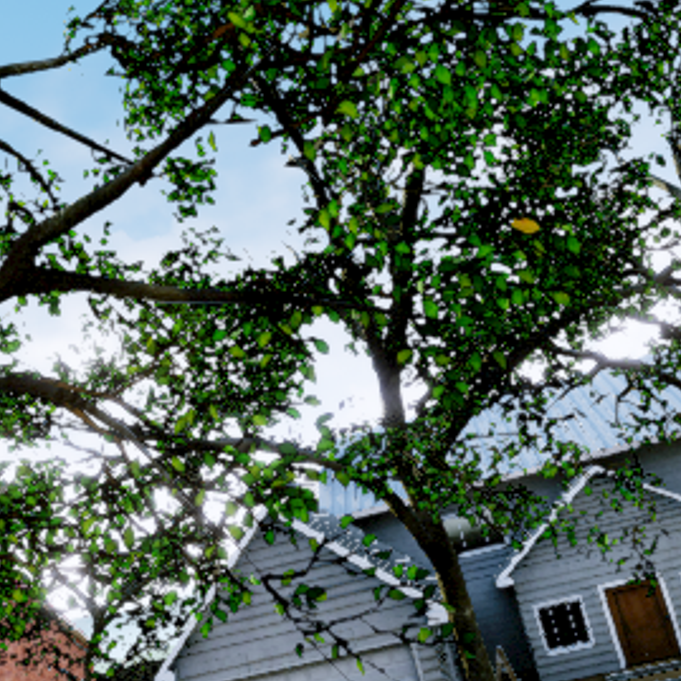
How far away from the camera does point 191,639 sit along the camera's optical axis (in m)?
18.6

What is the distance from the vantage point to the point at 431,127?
30.7 ft

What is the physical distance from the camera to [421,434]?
11.1 meters

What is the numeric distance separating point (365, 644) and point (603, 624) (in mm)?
7740

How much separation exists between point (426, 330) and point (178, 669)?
1603 centimetres

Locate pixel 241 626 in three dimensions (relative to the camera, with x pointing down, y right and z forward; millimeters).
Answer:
(6768, -2336, 18491)

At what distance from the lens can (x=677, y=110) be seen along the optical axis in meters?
17.5

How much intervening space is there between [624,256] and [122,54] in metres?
12.7

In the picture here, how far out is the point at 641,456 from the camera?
25634mm

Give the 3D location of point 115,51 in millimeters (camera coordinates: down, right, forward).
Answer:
(-3941, -3143, 11390)

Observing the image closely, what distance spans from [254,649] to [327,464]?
23.9 feet

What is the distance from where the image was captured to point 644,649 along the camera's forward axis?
21.7 meters

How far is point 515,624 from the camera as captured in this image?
2503 centimetres

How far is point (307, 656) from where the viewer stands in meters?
18.1

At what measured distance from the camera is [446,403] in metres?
5.13

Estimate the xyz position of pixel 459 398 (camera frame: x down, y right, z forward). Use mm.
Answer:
(387, 734, 5079)
